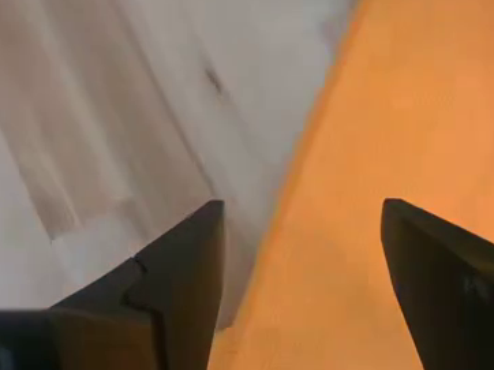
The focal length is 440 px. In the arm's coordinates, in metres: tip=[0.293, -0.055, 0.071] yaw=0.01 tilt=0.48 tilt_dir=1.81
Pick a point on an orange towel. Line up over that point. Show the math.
Orange towel: at (478, 96)
Going straight down, the gripper lands at: (308, 203)
Error right in the image ≈ 0.072 m
Error up in the image ≈ 0.046 m
Image right, in the arm's axes = (cos(yaw), sin(yaw)) = (cos(0.01), sin(0.01)) = (1.000, 0.010)
Image up, in the arm's axes = (-sin(yaw), cos(yaw)) = (-0.010, 1.000)
Move = error right * image right + error up * image up = 0.072 * (1.000, 0.010) + 0.046 * (-0.010, 1.000) = (0.072, 0.047) m
New position = tip + move = (0.293, -0.055) + (0.072, 0.047) = (0.365, -0.008) m
Length of the move = sqrt(0.072^2 + 0.047^2) = 0.086 m
Lined up already (within 0.02 m)? 0.086 >= 0.02, so no
